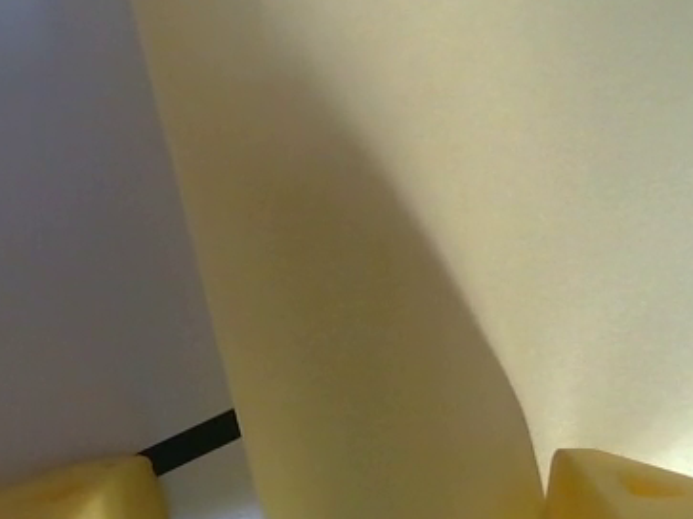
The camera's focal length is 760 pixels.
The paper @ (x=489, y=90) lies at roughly 0.093 m from the camera.
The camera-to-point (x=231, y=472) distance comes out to 0.096 m.
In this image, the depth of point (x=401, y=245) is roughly 0.095 m.
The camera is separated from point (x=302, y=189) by 0.089 m.
